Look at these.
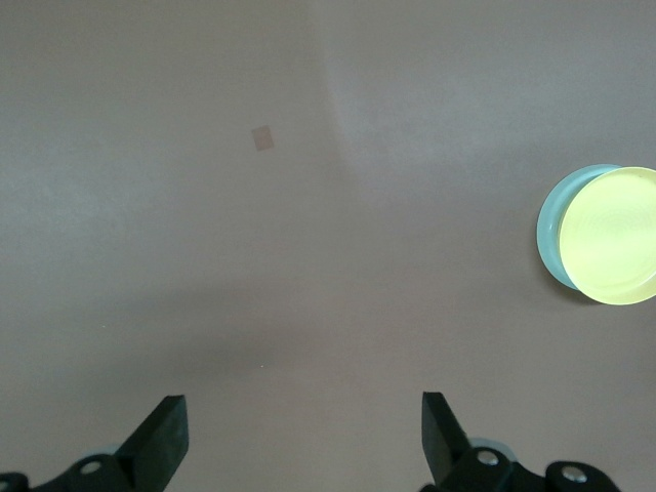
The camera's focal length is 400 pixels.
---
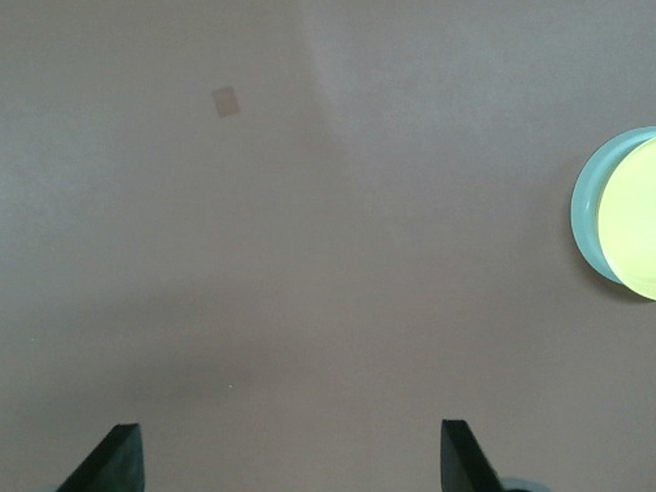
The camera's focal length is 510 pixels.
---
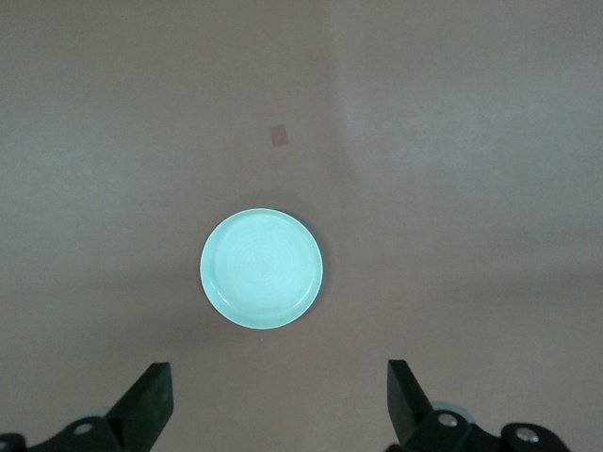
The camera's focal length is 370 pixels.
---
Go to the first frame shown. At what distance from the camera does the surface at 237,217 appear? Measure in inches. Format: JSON {"estimate_in": 21.3}
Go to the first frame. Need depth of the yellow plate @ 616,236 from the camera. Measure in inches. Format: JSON {"estimate_in": 21.5}
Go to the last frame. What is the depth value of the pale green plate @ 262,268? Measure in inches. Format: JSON {"estimate_in": 22.2}
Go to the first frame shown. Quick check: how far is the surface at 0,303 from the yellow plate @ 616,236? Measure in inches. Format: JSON {"estimate_in": 33.9}
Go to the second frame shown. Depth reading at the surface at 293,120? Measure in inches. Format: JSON {"estimate_in": 21.4}
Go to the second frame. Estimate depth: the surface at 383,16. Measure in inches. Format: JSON {"estimate_in": 20.9}
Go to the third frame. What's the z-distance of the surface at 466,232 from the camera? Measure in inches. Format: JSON {"estimate_in": 22.1}
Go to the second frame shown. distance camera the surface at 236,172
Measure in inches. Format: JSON {"estimate_in": 21.6}
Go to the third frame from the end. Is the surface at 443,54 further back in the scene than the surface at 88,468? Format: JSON {"estimate": true}
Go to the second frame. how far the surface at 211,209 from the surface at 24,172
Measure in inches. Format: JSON {"estimate_in": 8.1}
